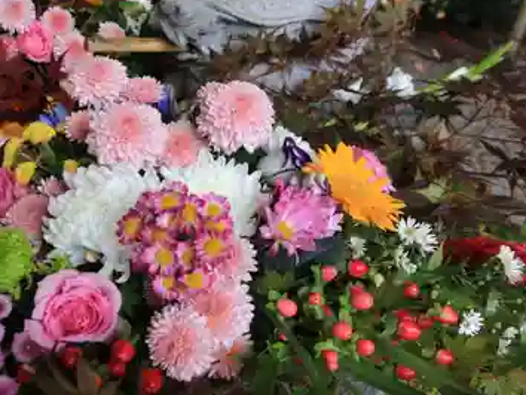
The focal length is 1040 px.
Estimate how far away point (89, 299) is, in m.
0.842
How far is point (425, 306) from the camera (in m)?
0.935
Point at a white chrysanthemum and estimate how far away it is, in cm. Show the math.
Pixel: (95, 214)
Endpoints: (70, 259), (125, 165)
Size in the image = √((125 − 70)² + (259 − 165)²) = 109 px
Real size ≈ 9.3 cm
Distance = focal length × real size ÷ size in the image = 1040 × 9.3 ÷ 109 = 88.7 cm
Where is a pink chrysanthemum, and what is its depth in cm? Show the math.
Pixel: (299, 219)
Endpoints: (260, 232), (336, 207)
Size in the image = √((336 − 260)² + (232 − 207)²) = 80 px
Real size ≈ 7.0 cm
Distance = focal length × real size ÷ size in the image = 1040 × 7.0 ÷ 80 = 91.0 cm
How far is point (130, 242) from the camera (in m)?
0.865
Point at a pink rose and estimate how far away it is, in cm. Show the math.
Pixel: (73, 309)
Endpoints: (26, 324), (121, 294)
Size in the image = √((121 − 26)² + (324 − 294)²) = 100 px
Real size ≈ 8.1 cm
Distance = focal length × real size ÷ size in the image = 1040 × 8.1 ÷ 100 = 84.2 cm
